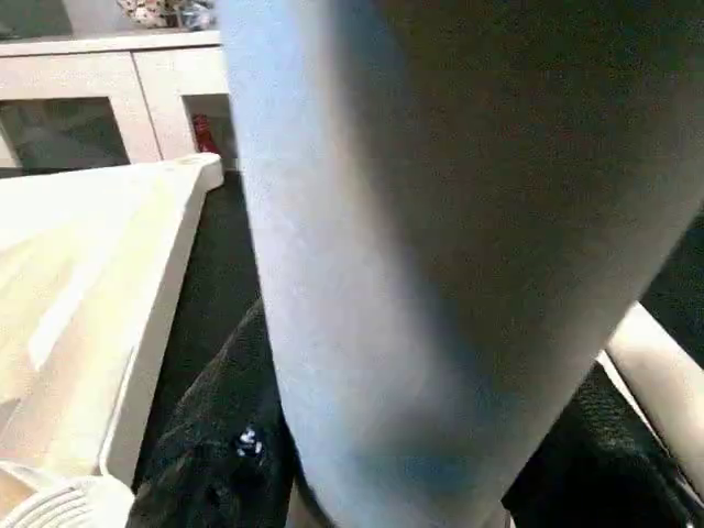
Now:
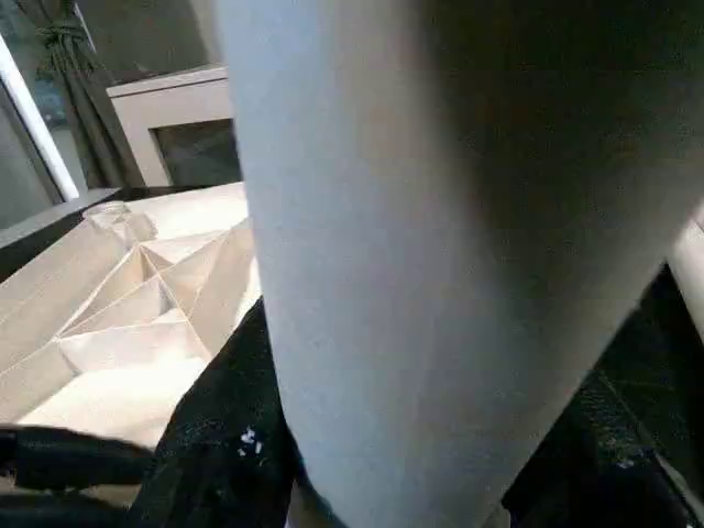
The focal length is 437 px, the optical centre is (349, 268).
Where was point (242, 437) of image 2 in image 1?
on the gripper
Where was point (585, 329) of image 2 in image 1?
on the gripper
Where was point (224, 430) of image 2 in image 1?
on the gripper
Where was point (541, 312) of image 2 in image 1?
on the gripper
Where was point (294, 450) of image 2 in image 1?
on the gripper
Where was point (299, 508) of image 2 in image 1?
on the gripper
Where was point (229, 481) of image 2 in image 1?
on the gripper
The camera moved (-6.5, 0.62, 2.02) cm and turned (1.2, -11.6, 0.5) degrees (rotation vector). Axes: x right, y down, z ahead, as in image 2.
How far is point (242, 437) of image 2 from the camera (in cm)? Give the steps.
In image 1: it moves with the camera, so can't triangulate
Depth by eye ≈ 7.0 cm
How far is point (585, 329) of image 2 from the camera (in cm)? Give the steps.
In image 1: it moves with the camera, so can't triangulate
Depth by eye ≈ 5.1 cm
